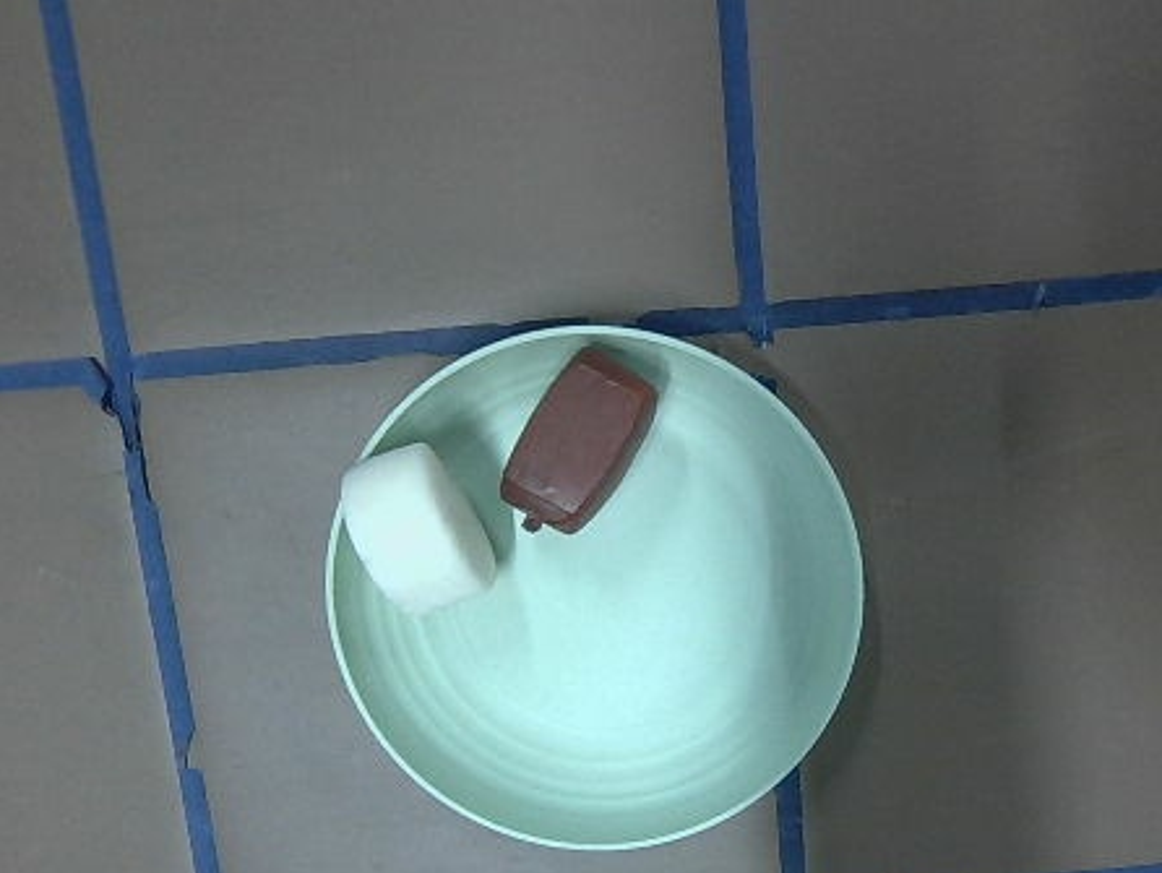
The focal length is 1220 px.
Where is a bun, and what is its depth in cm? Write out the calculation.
Pixel: (420, 530)
Edge pixels: (373, 456), (454, 602)
Size in pixels = √((454 − 373)² + (602 − 456)²) = 167 px
True size ≈ 5.8 cm
Distance from the camera = focal length × true size ÷ size in pixels = 1220 × 5.8 ÷ 167 = 42.4 cm
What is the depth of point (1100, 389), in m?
0.451
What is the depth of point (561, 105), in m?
0.426
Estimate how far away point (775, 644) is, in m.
0.466
